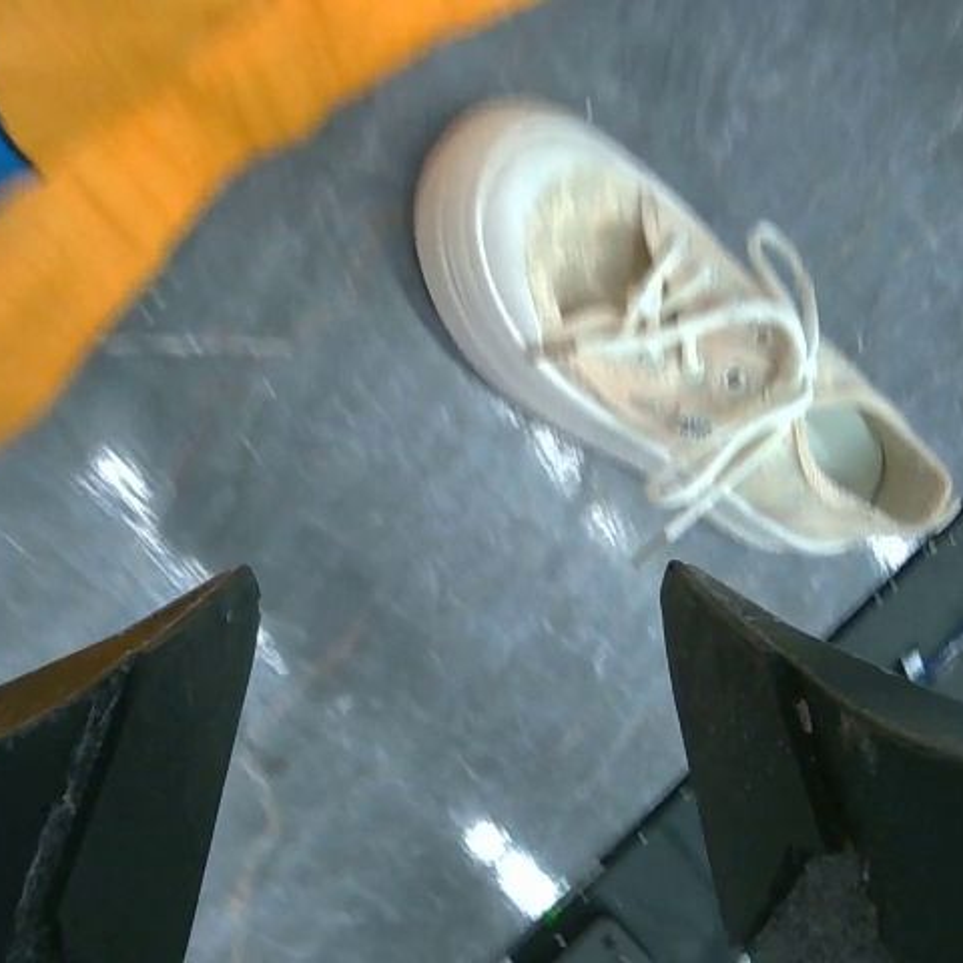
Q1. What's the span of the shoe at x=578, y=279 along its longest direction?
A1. 231 mm.

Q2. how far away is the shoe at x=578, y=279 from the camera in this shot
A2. 306 mm.

